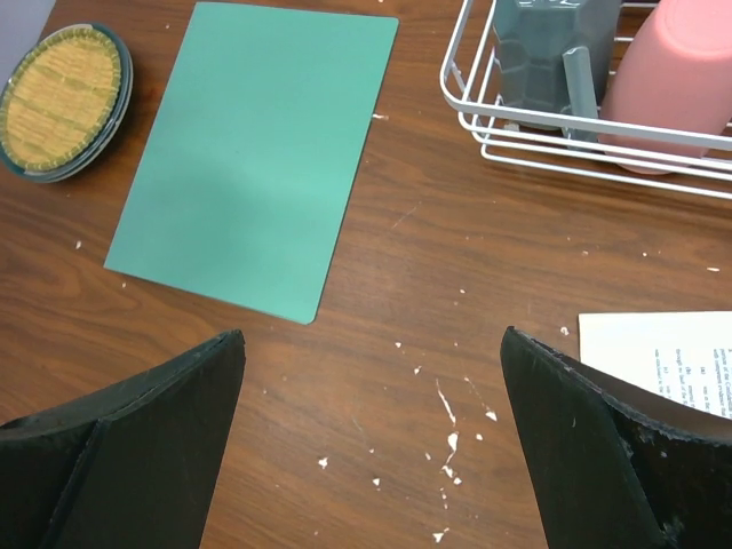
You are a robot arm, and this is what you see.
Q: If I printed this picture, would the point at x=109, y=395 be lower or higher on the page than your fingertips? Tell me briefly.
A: The point at x=109, y=395 is lower in the picture.
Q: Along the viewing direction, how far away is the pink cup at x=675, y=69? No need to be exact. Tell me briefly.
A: Maybe 0.24 m.
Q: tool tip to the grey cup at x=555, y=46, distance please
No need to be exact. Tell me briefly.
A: Approximately 0.23 m.
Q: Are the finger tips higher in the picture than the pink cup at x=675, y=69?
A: No.
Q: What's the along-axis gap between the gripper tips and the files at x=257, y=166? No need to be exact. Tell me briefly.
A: Around 0.29 m forward.
